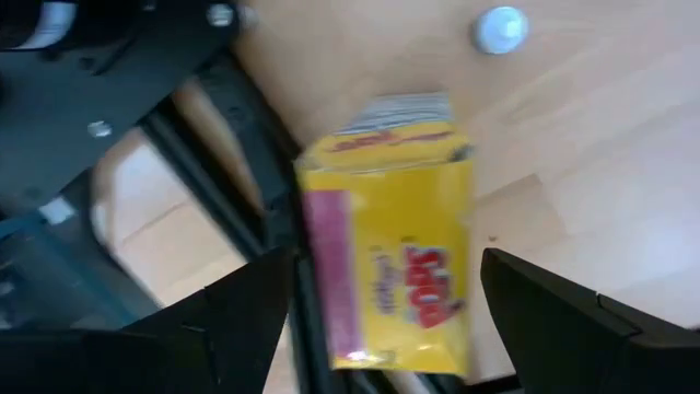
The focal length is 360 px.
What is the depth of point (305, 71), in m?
0.196
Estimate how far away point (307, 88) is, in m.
0.200
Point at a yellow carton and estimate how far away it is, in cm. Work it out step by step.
Location: (392, 257)
Edge pixels: (308, 232), (467, 232)
Apparent size = 467 - 308 = 159 px
Physical size: about 4.0 cm
Distance = focal length * physical size / apparent size = 360 * 4.0 / 159 = 9.1 cm
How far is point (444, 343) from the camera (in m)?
0.096
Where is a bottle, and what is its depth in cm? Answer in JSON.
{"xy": [500, 30], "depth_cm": 14.0}
